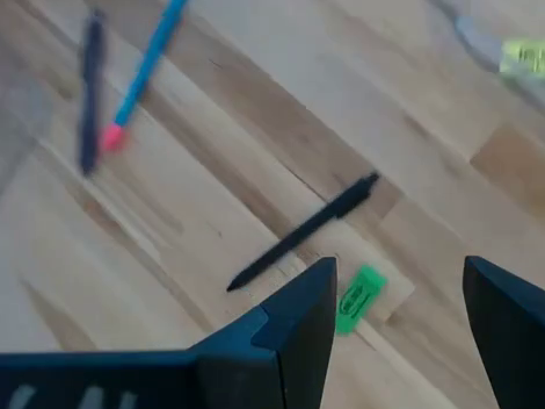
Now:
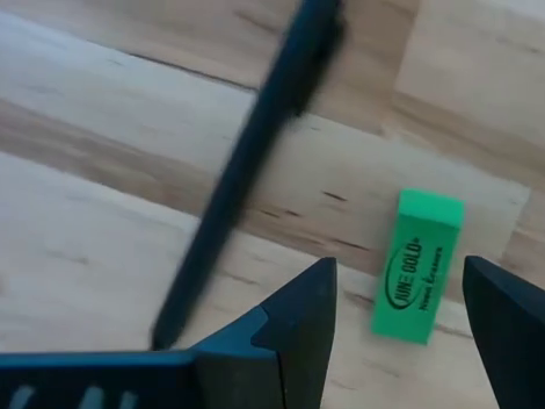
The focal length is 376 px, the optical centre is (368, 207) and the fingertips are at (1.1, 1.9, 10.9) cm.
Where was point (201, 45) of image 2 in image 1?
[313, 177]
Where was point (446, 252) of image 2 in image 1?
[371, 297]
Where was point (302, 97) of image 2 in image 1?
[342, 213]
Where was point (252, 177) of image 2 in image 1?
[308, 234]
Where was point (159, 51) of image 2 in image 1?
[295, 170]
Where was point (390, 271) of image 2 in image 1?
[345, 296]
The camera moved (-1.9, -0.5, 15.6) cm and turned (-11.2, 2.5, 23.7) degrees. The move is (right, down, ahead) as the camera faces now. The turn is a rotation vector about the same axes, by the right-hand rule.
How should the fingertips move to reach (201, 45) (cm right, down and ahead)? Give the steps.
In image 1: (313, 177)
Lens distortion: small
Without the rotation = (313, 177) rotated by (11.2, -2.5, -23.7) degrees = (272, 132)
Shift in y = 132 - 45 = 87 px
Pixels from centre = 132 - 207 = -75 px
Depth = (focal length * move down - pixels from centre * move ahead) / shift = (376 * (-0.5) - (-75) * 15.6) / 87 = (-188 - (-1170)) / 87 = 982 / 87 = 11.3 cm
Right of the camera = (x - centre x) * depth / focal length = (201 - 368) * 11.3 / 376 = -5.0 cm
Down from the camera = (y - centre y) * depth / focal length = (45 - 207) * 11.3 / 376 = -4.9 cm
Offset = (right, down, depth) - fingertips = (-5.0, -4.9, 11.3) - (1.1, 1.9, 10.9) = (-6.1, -6.8, 0.4) cm
If I closed now, would that point be between the fingertips? no
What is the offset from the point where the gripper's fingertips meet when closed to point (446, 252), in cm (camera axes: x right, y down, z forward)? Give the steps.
In image 1: (371, 297)
Lens distortion: small
Without the rotation = (371, 297) rotated by (11.2, -2.5, -23.7) degrees = (375, 219)
Shift in x = 375 - 446 = -71 px
Pixels from centre = 375 - 368 = 7 px
Depth = (focal length * move right - pixels from centre * move ahead) / shift = (376 * (-1.9) - 7 * 15.6) / (-71) = (-714.4 - 109.2) / (-71) = -823.6 / (-71) = 11.6 cm
Right of the camera = (x - centre x) * depth / focal length = (446 - 368) * 11.6 / 376 = 2.4 cm
Down from the camera = (y - centre y) * depth / focal length = (252 - 207) * 11.6 / 376 = 1.4 cm
Offset = (right, down, depth) - fingertips = (2.4, 1.4, 11.6) - (1.1, 1.9, 10.9) = (1.3, -0.5, 0.7) cm
If I closed now, would that point be between the fingertips? maybe
